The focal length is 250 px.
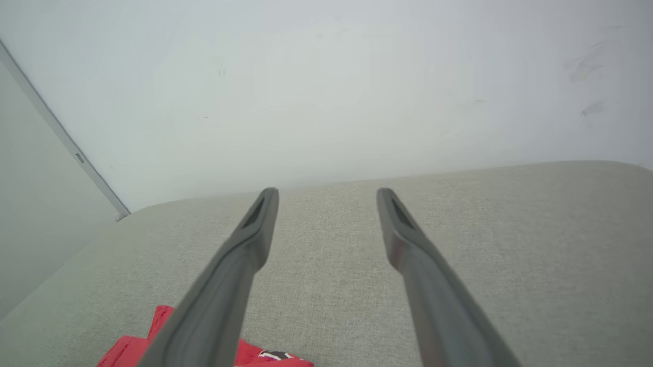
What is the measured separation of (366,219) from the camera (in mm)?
371

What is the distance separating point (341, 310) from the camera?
25.7 cm

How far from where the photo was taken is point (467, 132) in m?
0.537

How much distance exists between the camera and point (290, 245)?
362 mm

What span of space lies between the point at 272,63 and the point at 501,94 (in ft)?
1.595

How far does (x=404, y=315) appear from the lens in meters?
0.236

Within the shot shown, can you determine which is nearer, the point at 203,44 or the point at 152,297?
the point at 152,297

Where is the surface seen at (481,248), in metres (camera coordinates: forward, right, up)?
(0.277, 0.176, -0.077)

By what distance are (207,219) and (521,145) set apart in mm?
680

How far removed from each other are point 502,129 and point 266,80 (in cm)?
53.6

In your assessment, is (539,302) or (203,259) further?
(203,259)

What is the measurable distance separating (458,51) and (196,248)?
59.7cm

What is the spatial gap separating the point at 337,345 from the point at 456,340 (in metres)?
0.213

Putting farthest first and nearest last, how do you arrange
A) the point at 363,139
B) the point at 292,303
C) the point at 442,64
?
1. the point at 363,139
2. the point at 442,64
3. the point at 292,303

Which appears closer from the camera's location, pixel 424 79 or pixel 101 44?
pixel 424 79

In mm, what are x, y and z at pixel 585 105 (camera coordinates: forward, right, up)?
(452, 499, 145)

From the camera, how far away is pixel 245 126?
0.668m

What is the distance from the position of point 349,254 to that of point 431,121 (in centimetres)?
37.7

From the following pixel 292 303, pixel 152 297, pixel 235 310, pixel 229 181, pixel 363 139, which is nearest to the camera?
pixel 235 310

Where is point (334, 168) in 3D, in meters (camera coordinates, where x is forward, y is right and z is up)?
(0.667, 0.025, 0.032)

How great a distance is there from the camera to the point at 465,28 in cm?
44.6

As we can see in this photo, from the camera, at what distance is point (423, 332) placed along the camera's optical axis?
2.47 inches

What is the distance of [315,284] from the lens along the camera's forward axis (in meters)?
0.293
